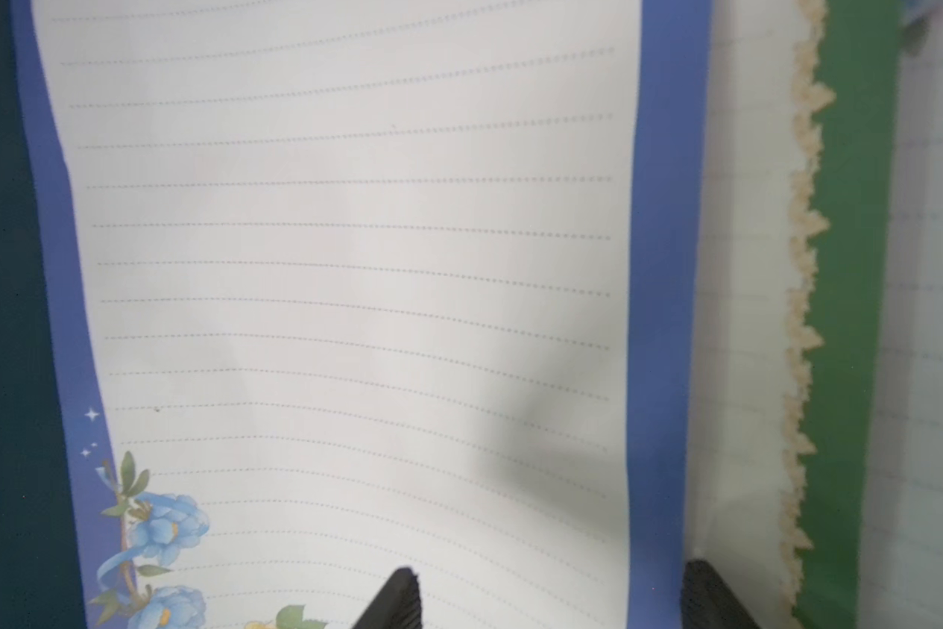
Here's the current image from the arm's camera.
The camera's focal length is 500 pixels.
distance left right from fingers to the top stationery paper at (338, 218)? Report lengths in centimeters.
It's 4.6 cm left.

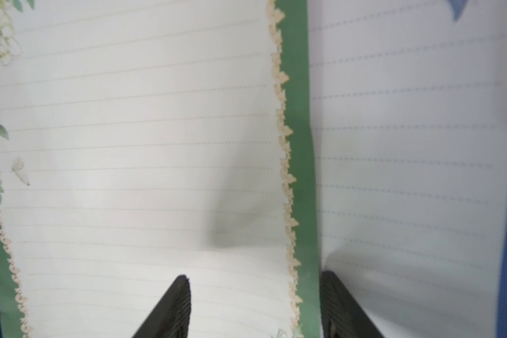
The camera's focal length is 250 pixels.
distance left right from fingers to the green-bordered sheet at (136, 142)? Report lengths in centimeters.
It's 4.6 cm left.

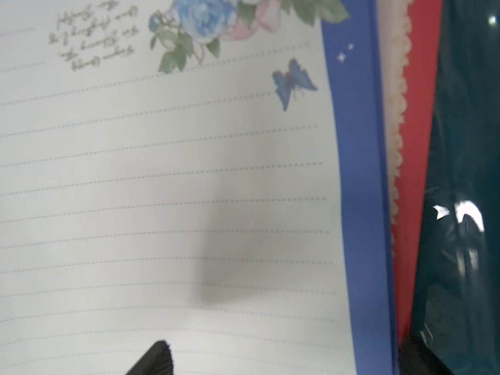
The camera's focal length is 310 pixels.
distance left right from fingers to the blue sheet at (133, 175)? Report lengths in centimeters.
It's 4.9 cm left.

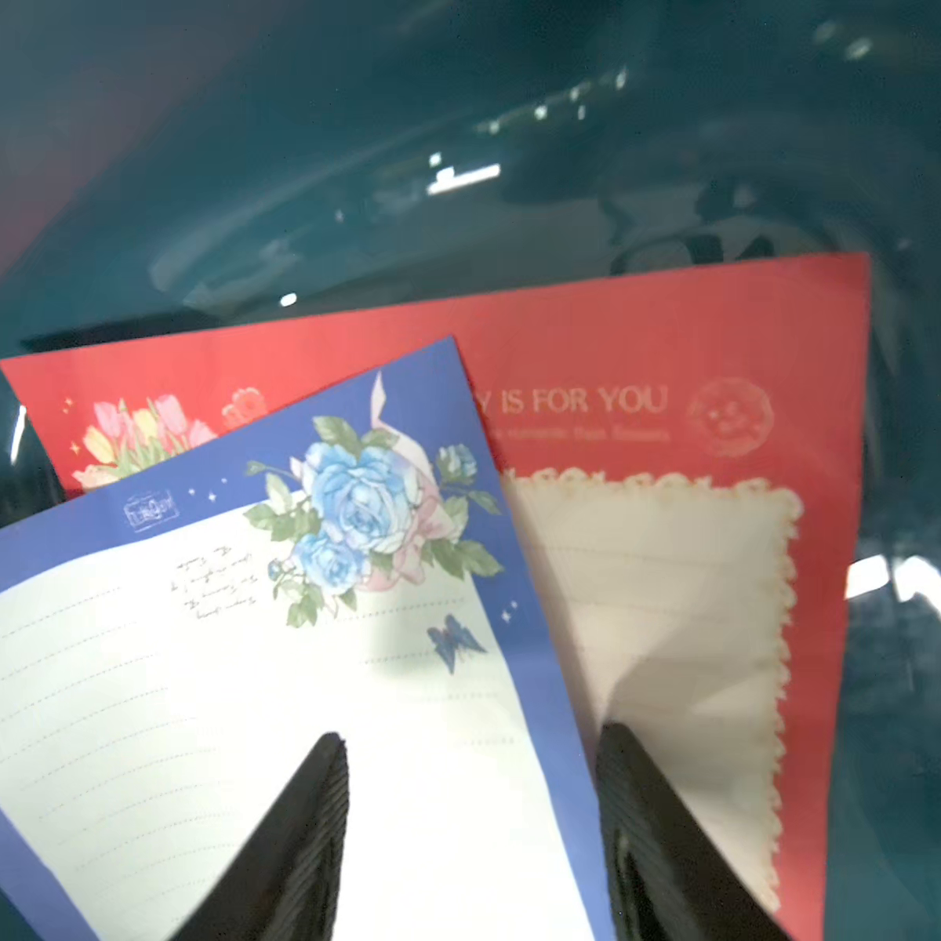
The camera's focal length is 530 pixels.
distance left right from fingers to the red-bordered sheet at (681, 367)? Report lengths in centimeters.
It's 3.0 cm right.

